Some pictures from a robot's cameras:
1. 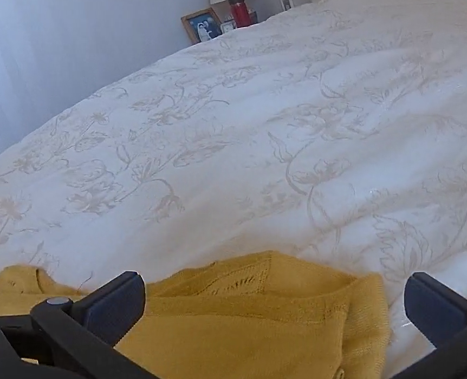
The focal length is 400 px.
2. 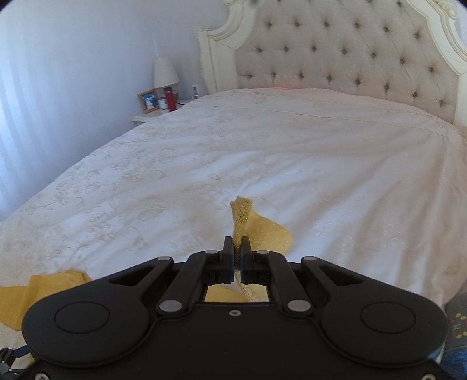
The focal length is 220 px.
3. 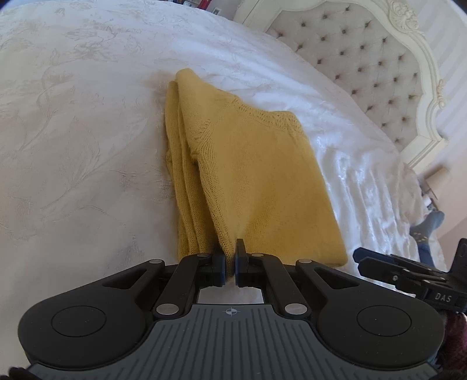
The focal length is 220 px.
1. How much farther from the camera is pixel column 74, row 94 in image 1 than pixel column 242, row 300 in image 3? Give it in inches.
54.0
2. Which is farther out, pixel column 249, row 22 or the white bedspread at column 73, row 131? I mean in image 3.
pixel column 249, row 22
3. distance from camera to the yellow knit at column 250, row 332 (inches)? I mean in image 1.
8.8
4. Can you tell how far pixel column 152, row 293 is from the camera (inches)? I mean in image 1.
11.6
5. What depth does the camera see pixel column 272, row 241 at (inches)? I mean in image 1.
12.1
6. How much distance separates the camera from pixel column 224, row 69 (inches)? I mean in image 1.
29.2
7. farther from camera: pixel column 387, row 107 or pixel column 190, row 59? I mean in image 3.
pixel column 387, row 107
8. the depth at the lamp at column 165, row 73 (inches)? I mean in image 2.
56.4
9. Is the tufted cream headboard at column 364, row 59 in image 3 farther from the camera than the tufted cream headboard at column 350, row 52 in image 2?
yes
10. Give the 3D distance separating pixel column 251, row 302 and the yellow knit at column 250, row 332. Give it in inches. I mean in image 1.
0.9
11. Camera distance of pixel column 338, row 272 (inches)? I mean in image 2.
3.0
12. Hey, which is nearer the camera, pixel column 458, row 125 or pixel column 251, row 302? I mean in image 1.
pixel column 251, row 302
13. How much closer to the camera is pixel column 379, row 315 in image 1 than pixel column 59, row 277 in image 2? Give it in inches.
5.8
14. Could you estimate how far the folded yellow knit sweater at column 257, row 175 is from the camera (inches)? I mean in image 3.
8.4
